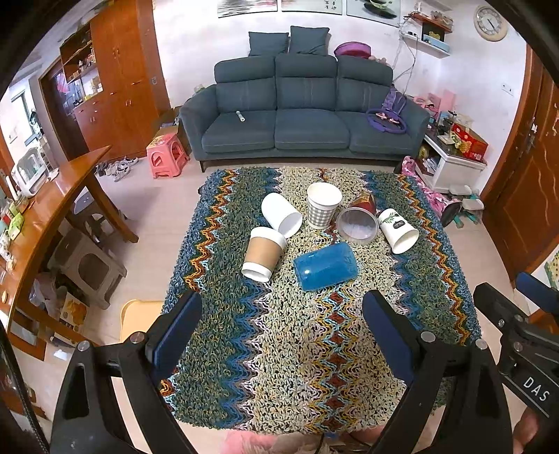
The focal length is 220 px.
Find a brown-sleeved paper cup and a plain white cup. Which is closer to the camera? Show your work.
Brown-sleeved paper cup: pixel (266, 244), depth ≈ 37.3 cm
Plain white cup: pixel (278, 212), depth ≈ 42.4 cm
Compare the depths: 37.3 < 42.4
Closer to the camera: brown-sleeved paper cup
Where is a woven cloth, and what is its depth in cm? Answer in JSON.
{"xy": [276, 357], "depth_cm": 30.1}
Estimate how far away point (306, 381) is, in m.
0.273
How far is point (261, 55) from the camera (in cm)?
148.2
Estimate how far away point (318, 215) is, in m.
0.432
